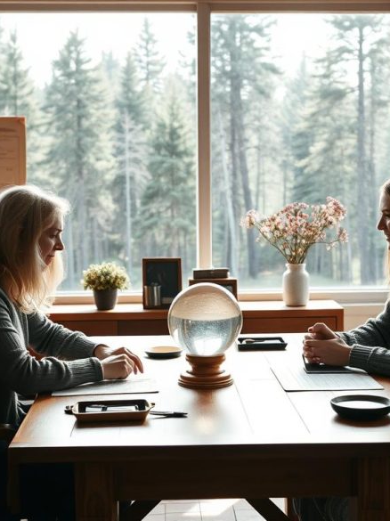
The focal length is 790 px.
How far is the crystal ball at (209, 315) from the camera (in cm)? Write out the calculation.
Edge pixels: (167, 319), (242, 319)
Physical size ≈ 19.5 cm
Apparent size = 242 − 167 = 75 px
Distance from the camera = focal length × physical size / apparent size = 790 × 19.5 / 75 = 205.4 cm
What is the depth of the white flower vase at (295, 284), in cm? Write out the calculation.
Edge pixels: (295, 263), (295, 306)
Physical size ≈ 22.7 cm
Apparent size = 306 − 263 = 43 px
Distance from the camera = focal length × physical size / apparent size = 790 × 22.7 / 43 = 417.0 cm
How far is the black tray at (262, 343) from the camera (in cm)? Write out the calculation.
Edge pixels: (237, 344), (287, 343)
Physical size ≈ 16.8 cm
Apparent size = √((287 − 237)² + (344 − 343)²) = 50 px
Distance from the camera = focal length × physical size / apparent size = 790 × 16.8 / 50 = 265.4 cm
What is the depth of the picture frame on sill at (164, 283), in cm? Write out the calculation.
Edge pixels: (162, 257), (162, 308)
Physical size ≈ 26.6 cm
Apparent size = 308 − 257 = 51 px
Distance from the camera = focal length × physical size / apparent size = 790 × 26.6 / 51 = 412.0 cm
